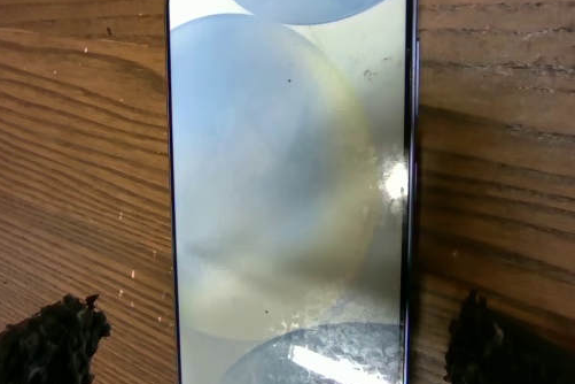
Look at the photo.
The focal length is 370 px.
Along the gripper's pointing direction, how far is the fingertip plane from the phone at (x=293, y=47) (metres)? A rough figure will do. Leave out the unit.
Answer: 0.04
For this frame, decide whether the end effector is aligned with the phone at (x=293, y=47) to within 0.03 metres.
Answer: No.
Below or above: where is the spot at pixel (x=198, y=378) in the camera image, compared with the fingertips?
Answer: Below.
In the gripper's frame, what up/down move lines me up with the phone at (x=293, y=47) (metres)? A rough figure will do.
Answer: up 0.06
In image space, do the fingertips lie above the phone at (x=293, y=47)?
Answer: No.
